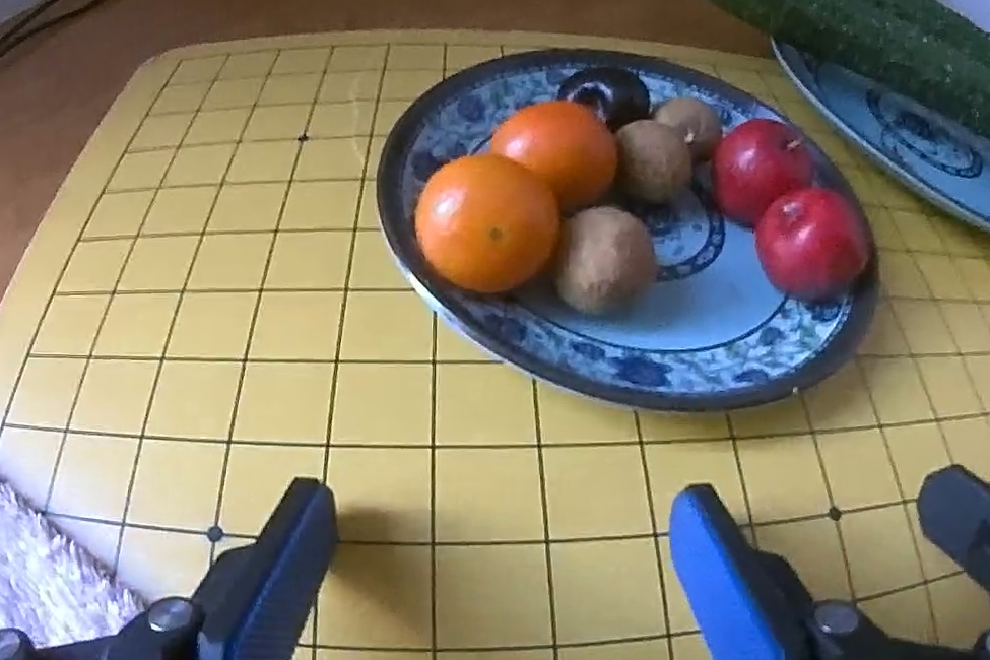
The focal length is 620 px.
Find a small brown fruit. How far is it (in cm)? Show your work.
Position in the image: (606, 266)
Edge pixels: (589, 208), (615, 310)
Size in the image = √((615 - 589)² + (310 - 208)²) = 105 px
Actual size ≈ 2.4 cm
Depth = focal length × actual size / size in the image = 620 × 2.4 / 105 = 14.2 cm
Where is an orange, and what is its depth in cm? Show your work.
Position in the image: (482, 220)
Edge pixels: (422, 192), (551, 256)
Size in the image = √((551 - 422)² + (256 - 192)²) = 144 px
Actual size ≈ 3.3 cm
Depth = focal length × actual size / size in the image = 620 × 3.3 / 144 = 14.2 cm
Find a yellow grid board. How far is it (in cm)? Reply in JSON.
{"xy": [206, 330], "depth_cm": 15.0}
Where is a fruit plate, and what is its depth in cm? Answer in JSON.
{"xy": [708, 339], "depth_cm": 15.3}
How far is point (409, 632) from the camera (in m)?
0.111
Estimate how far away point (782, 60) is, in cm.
22.1
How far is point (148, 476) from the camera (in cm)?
12.5
